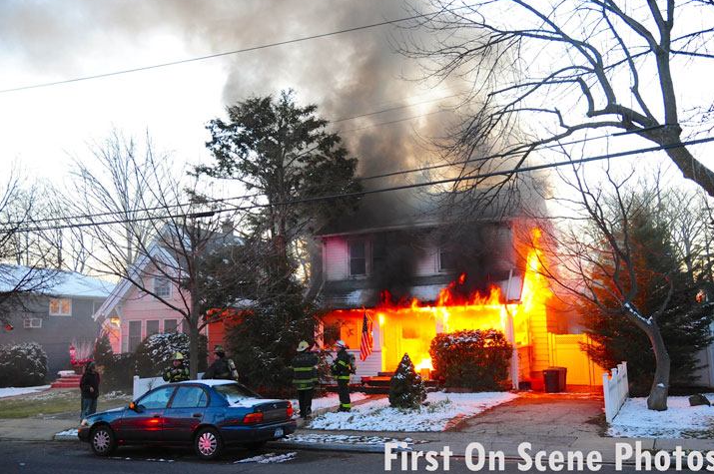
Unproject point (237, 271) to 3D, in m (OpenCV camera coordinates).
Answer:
(-2.94, 0.86, 14.82)

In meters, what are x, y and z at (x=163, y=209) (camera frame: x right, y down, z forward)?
(-4.85, -0.70, 15.13)

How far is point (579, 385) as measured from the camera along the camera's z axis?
65.0 feet

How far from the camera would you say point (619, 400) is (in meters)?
12.7

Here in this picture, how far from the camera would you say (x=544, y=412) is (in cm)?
1345

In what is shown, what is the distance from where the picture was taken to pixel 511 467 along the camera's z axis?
862 centimetres

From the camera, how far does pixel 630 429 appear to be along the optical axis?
10.8m

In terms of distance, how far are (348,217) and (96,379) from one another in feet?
40.1

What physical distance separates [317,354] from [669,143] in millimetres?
10665

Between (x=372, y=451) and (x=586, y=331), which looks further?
(x=586, y=331)

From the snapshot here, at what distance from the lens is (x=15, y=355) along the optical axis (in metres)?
26.0

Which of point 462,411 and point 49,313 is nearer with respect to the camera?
point 462,411

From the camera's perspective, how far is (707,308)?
49.3 ft

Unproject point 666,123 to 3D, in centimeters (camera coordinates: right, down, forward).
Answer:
(570, -210, 1114)

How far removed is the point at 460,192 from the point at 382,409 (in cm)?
530

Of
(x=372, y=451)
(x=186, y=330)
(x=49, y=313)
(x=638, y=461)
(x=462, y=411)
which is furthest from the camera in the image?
(x=49, y=313)

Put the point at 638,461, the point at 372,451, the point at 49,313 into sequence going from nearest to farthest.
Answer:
1. the point at 638,461
2. the point at 372,451
3. the point at 49,313

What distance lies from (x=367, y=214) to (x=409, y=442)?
45.7 ft

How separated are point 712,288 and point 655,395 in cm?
583

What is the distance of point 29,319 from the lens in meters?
31.4

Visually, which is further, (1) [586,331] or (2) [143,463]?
(1) [586,331]

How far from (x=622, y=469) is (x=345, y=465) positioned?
390cm

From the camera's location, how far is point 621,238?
15843mm
